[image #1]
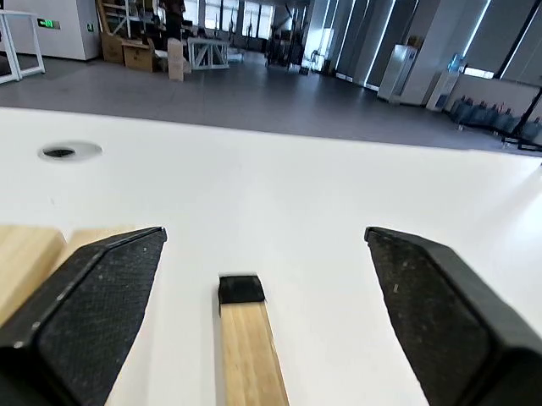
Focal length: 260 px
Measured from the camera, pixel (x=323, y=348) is 15cm away.
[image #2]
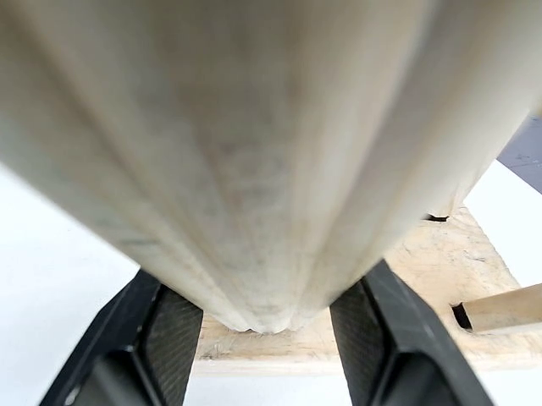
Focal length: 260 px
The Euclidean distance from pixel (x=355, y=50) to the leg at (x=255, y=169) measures 2cm.
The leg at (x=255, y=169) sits 4cm from the camera.
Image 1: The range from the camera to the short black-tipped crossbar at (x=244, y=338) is 13cm.
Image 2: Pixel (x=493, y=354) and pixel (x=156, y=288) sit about 17cm from each other.
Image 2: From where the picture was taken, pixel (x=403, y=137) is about 4cm away.
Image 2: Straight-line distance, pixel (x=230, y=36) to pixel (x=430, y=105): 3cm.
